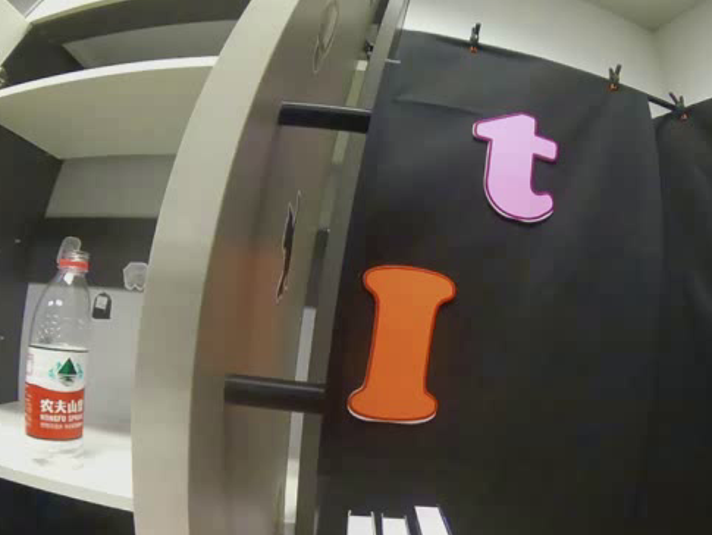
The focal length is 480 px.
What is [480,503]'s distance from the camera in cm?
78.0

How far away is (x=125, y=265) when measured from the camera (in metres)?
0.62

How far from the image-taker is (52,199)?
660mm

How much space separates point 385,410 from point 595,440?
1.503 ft

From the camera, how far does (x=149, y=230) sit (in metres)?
0.64

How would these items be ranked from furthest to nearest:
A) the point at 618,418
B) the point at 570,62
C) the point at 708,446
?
the point at 570,62 → the point at 618,418 → the point at 708,446

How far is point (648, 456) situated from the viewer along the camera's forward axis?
2.634 feet

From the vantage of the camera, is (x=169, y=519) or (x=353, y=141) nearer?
(x=169, y=519)

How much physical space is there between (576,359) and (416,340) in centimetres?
34.4

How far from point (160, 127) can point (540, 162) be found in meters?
0.80

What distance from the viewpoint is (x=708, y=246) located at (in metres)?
0.83

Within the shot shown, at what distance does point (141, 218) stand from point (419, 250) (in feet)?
1.71

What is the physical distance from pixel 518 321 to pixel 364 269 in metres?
0.33

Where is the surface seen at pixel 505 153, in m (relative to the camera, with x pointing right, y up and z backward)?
(0.322, 0.305, -1.000)

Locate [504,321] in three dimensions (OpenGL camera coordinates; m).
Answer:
(0.292, -0.114, -0.886)

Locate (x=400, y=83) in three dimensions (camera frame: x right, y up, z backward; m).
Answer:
(0.088, 0.509, -1.049)

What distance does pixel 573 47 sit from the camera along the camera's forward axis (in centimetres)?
121.4

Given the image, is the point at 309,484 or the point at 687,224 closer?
the point at 309,484

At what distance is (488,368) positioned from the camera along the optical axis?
85.9 cm

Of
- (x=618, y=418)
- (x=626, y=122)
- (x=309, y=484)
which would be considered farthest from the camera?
(x=626, y=122)

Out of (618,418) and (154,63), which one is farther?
(618,418)

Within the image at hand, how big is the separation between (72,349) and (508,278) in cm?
78.5

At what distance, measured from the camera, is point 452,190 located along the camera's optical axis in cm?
96.6
